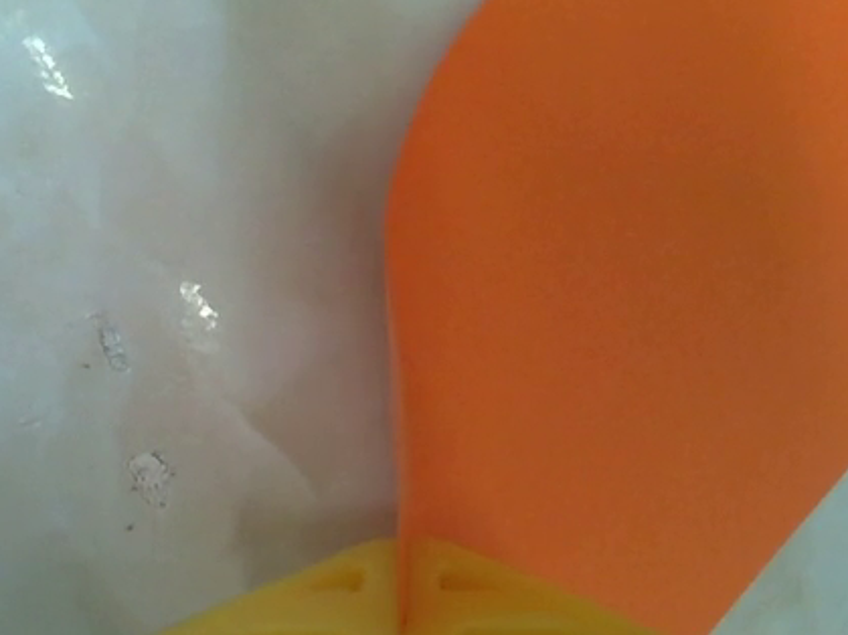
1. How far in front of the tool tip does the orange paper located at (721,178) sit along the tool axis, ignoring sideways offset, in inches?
1.6 in forward.
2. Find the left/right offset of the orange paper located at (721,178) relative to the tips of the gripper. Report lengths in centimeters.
Something like 4.6 cm right.
